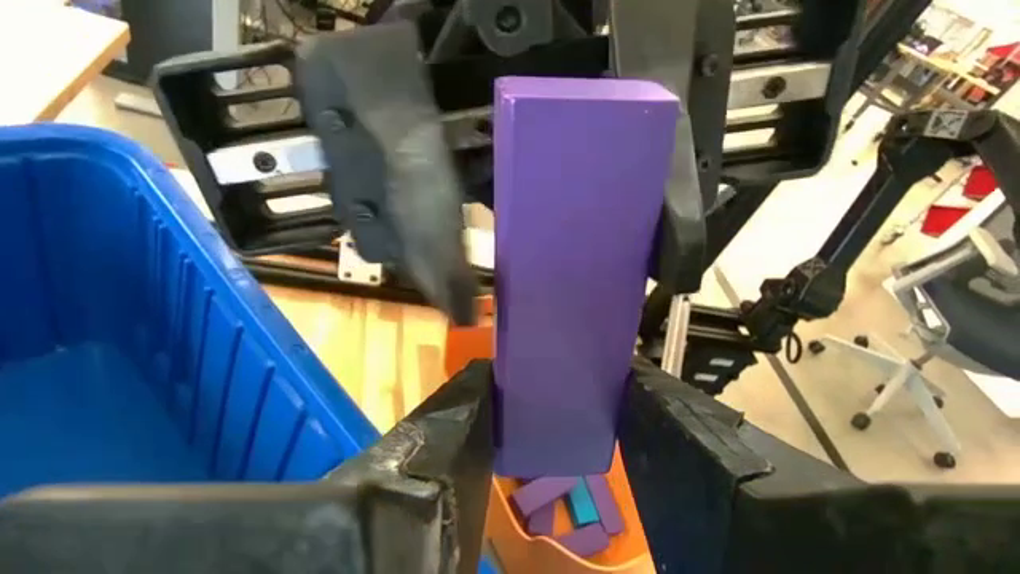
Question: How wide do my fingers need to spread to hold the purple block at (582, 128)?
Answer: 2.5 centimeters

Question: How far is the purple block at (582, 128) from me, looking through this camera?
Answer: 7.5 centimeters

